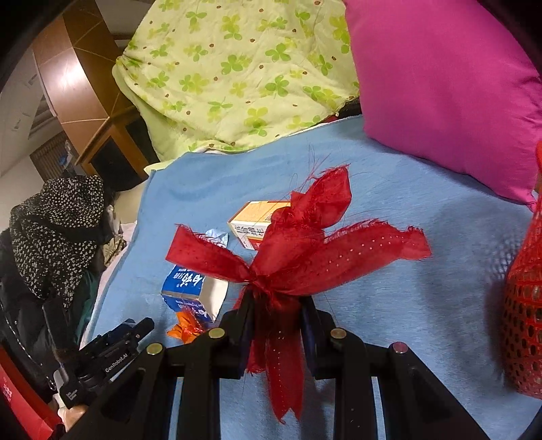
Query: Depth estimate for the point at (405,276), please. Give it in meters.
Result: 0.176
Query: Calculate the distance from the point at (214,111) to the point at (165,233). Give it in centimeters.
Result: 53.1
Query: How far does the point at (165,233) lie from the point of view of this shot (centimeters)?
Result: 46.1
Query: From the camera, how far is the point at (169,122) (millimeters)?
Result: 801
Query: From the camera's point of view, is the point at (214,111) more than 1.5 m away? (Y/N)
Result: N
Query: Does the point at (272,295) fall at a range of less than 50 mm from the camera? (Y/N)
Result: N
